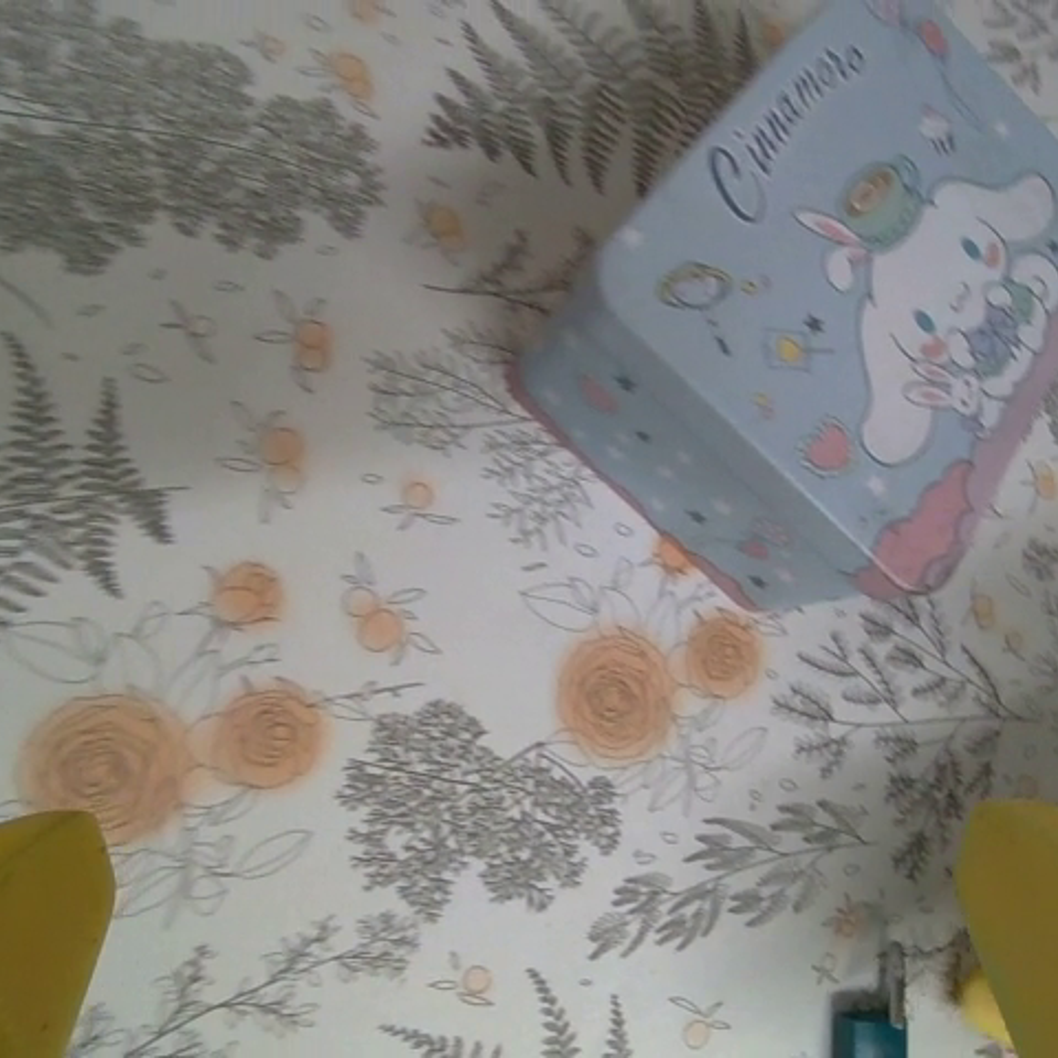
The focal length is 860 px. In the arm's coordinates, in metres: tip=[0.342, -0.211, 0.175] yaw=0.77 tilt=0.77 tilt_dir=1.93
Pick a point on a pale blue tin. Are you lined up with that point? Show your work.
Pale blue tin: at (845, 307)
Spot straight below the gripper: (329, 786)
Offset right in the image ≈ 0.123 m
Offset up in the image ≈ 0.126 m
Image right, in the arm's axes = (cos(yaw), sin(yaw)) = (cos(0.77), sin(0.77)) = (0.718, 0.696)
Image up, in the arm's axes = (-sin(yaw), cos(yaw)) = (-0.696, 0.718)
Move = offset right · image right + offset up · image up = 0.123 · (0.718, 0.696) + 0.126 · (-0.696, 0.718) = (0.001, 0.176) m
Target = tip + move = (0.342, -0.211) + (0.001, 0.176) = (0.343, -0.035) m
Length of the move = √(0.001² + 0.176²) = 0.176 m
Lined up (within 0.02 m)? 0.176 ≥ 0.02, so no
